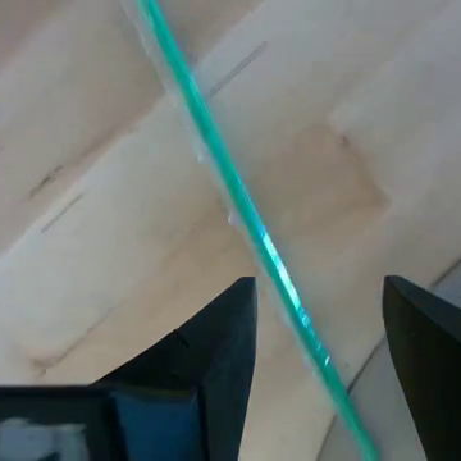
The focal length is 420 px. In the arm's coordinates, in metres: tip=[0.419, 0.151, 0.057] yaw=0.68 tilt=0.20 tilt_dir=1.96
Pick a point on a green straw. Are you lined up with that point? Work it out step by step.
Green straw: at (275, 277)
Spot straight below the gripper: (307, 247)
Error right in the image ≈ -0.012 m
Error up in the image ≈ -0.012 m
Image right, in the arm's axes = (cos(yaw), sin(yaw)) = (cos(0.68), sin(0.68)) = (0.778, 0.629)
Image up, in the arm's axes = (-sin(yaw), cos(yaw)) = (-0.629, 0.778)
Move = error right * image right + error up * image up = -0.012 * (0.778, 0.629) + (-0.012) * (-0.629, 0.778) = (-0.002, -0.017) m
New position = tip + move = (0.419, 0.151) + (-0.002, -0.017) = (0.417, 0.134) m
Length of the move = sqrt((-0.002)^2 + (-0.017)^2) = 0.017 m
Lined up (within 0.02 m)? 0.017 < 0.02, so yes
